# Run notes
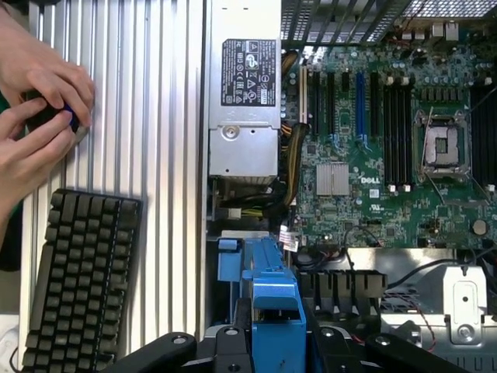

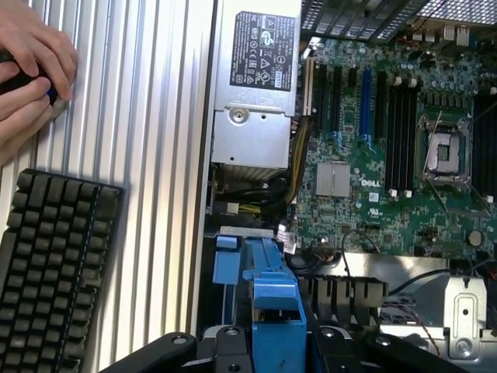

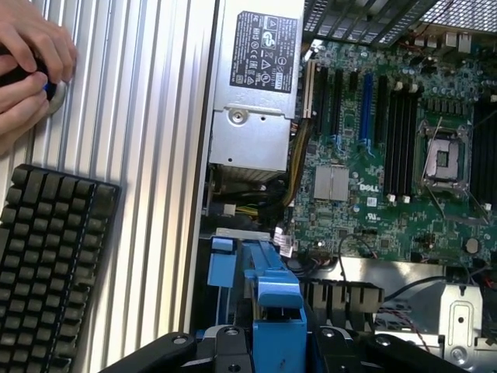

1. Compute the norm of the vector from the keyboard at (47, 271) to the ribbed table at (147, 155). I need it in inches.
My estimate is 7.1 inches.
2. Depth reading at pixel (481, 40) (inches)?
Maybe 15.8 inches.
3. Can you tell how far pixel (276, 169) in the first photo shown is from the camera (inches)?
Somewhere near 10.9 inches.
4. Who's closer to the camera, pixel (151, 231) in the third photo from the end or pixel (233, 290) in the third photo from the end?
Pretty sure it's pixel (233, 290) in the third photo from the end.
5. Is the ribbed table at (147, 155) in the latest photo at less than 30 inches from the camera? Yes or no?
yes
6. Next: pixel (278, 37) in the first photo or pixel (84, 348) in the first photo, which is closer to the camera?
Should be pixel (278, 37) in the first photo.
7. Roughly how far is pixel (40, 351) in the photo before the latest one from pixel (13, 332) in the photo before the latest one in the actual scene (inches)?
About 1.5 inches.
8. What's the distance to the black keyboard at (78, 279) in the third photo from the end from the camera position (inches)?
About 15.8 inches from the camera.
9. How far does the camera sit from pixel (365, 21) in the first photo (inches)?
Somewhere near 14.7 inches.
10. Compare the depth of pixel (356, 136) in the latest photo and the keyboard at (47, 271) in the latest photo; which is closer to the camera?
The keyboard at (47, 271) in the latest photo, it seems.
